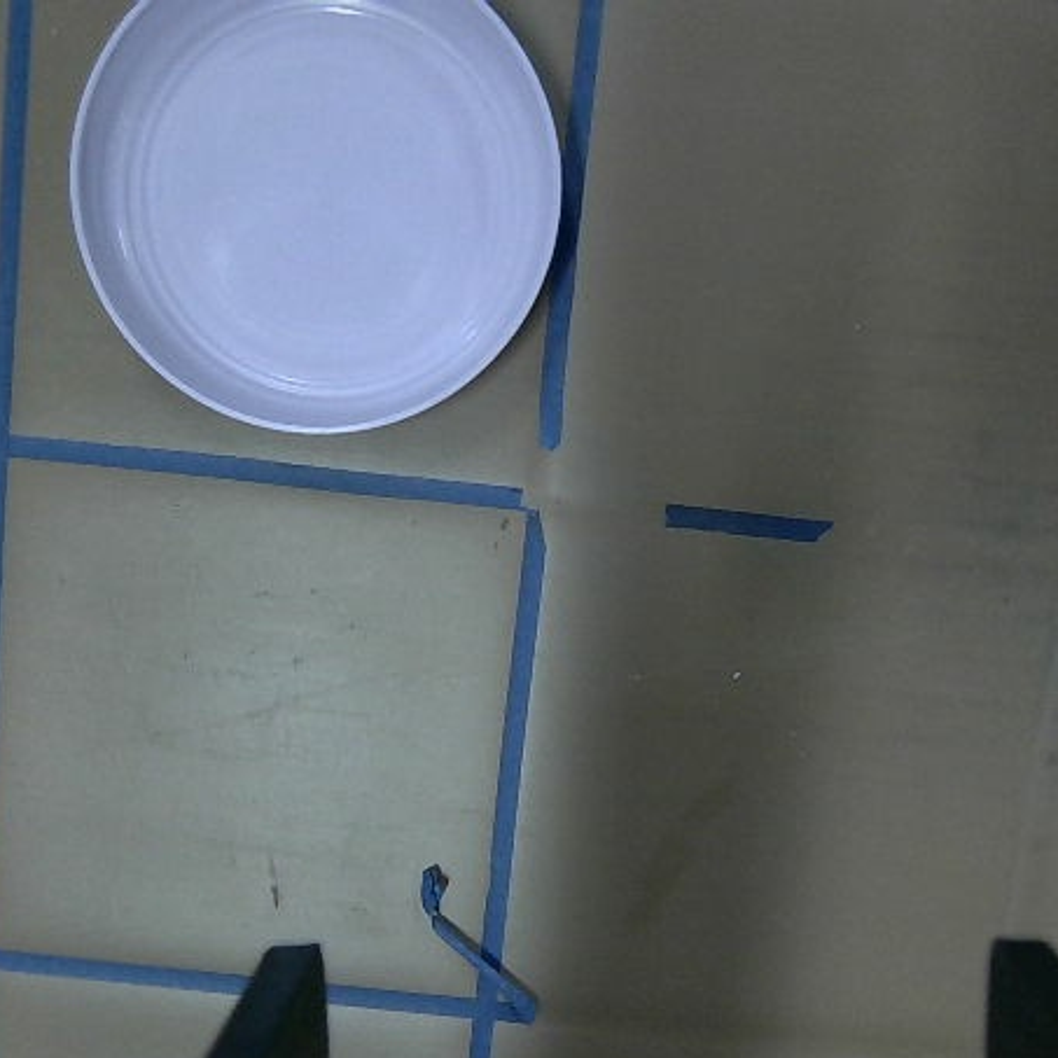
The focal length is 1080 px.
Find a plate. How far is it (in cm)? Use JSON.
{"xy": [316, 188], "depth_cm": 45.8}
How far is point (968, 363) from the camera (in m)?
0.472
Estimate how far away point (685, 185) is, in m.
0.463
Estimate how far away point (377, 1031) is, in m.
0.508
